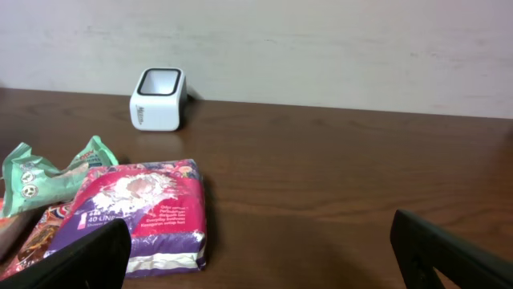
Along the approach direction, how far is the mint-green packet past the fingertips?
A. 16.0 cm
B. 8.0 cm
Answer:
A.
Checking alignment with the mint-green packet: does the arm go left or right?
A. left
B. right
Answer:
A.
